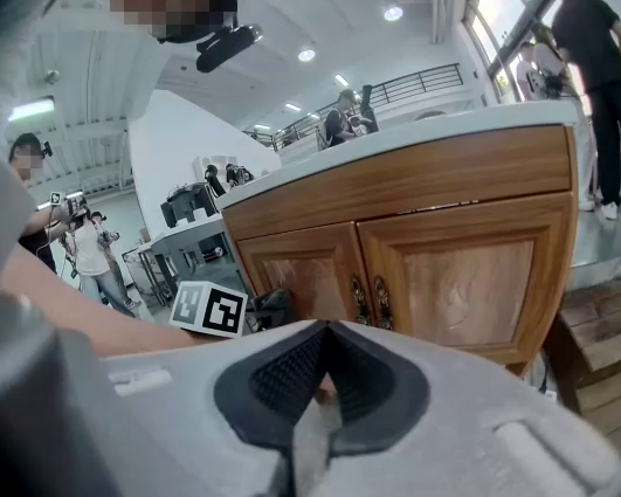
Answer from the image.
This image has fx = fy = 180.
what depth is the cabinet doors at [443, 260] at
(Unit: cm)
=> 18.4 centimeters
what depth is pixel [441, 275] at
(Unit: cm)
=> 19.3 centimeters
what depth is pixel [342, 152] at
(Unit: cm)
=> 19.7 centimeters
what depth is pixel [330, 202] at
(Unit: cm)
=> 23.1 centimeters
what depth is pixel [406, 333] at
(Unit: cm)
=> 25.2 centimeters
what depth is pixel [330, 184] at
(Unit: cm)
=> 22.0 centimeters
